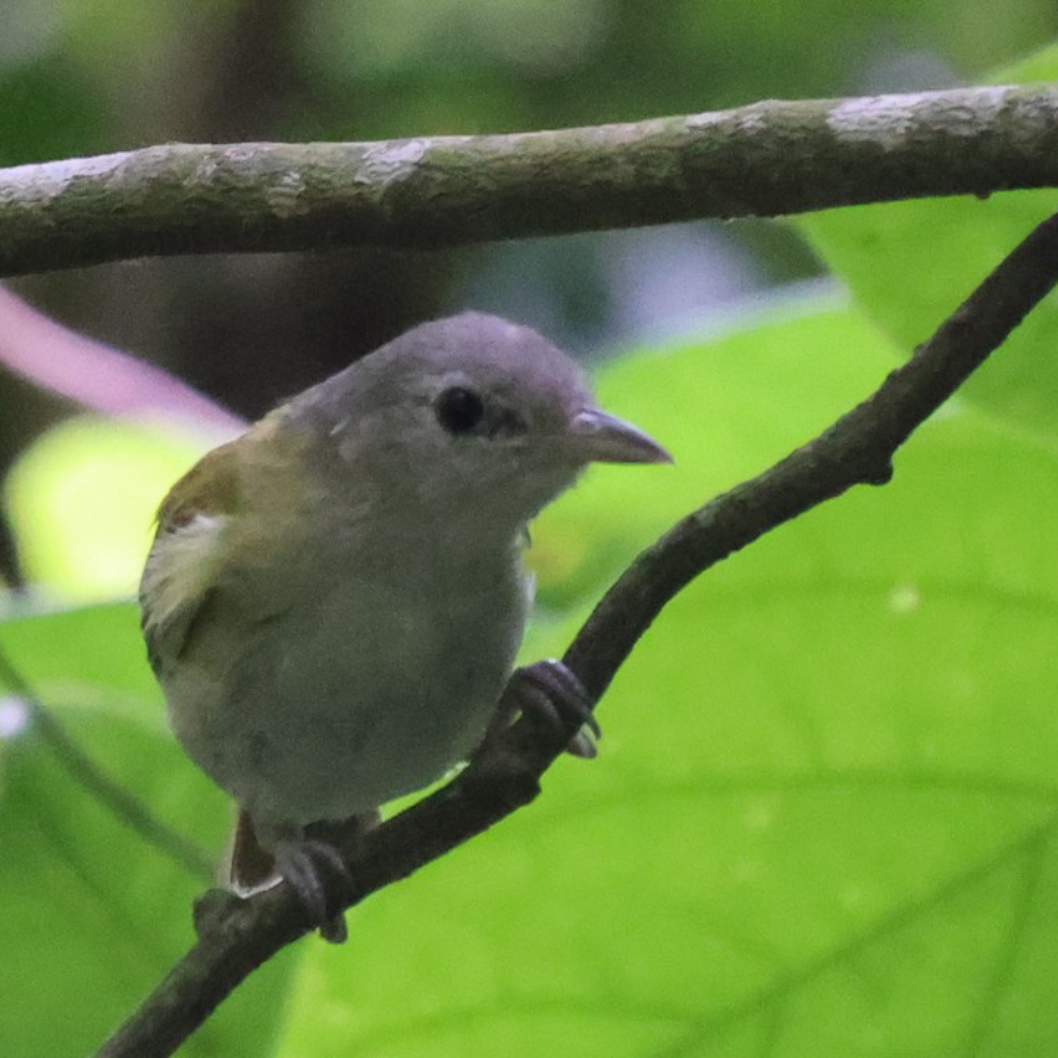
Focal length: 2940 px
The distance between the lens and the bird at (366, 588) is 0.396 meters.
